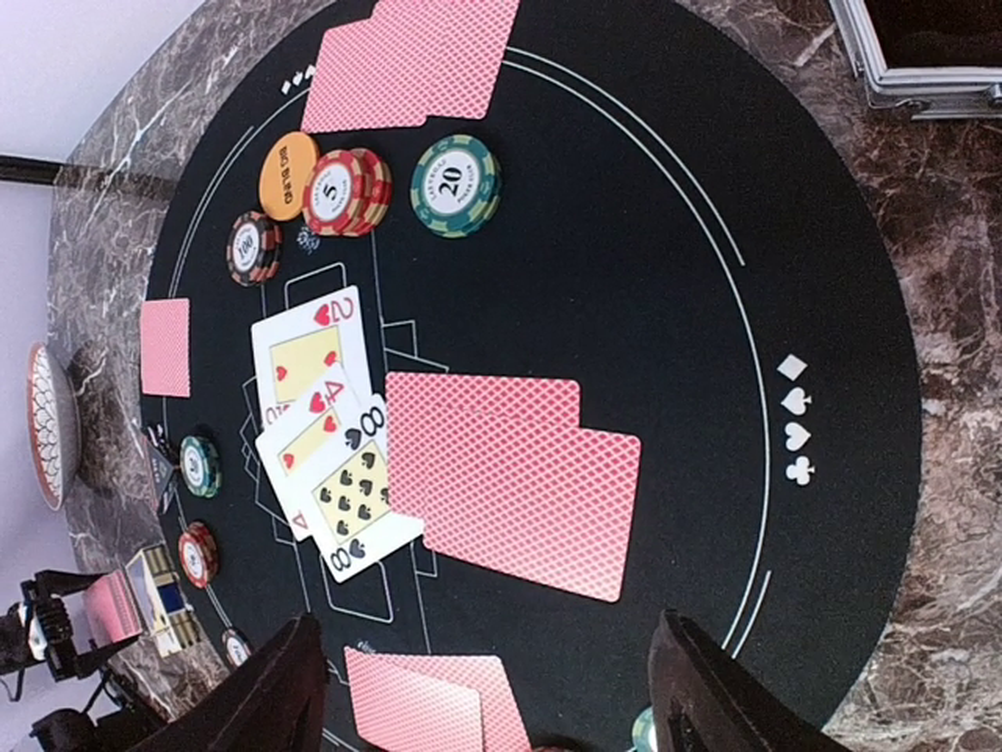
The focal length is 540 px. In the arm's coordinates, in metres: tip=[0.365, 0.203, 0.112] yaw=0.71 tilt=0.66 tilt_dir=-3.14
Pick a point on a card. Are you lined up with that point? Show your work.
Card: pixel (409, 712)
Where the gripper would land if it went straight down: (633, 516)
Error right in the picture ~ -0.108 m
Error up in the picture ~ -0.126 m
Picture right, in the arm's axes = (cos(yaw), sin(yaw)) = (cos(0.71), sin(0.71)) = (0.758, 0.652)
Picture up, in the arm's axes = (-sin(yaw), cos(yaw)) = (-0.652, 0.758)
Move = error right * picture right + error up * picture up = -0.108 * (0.758, 0.652) + (-0.126) * (-0.652, 0.758) = (0.000, -0.166) m
New position = tip + move = (0.365, 0.203) + (0.000, -0.166) = (0.365, 0.037) m
Distance to move = sqrt(0.000**2 + (-0.166)**2) = 0.166 m
Lined up (within 0.02 m)? 0.166 >= 0.02, so no
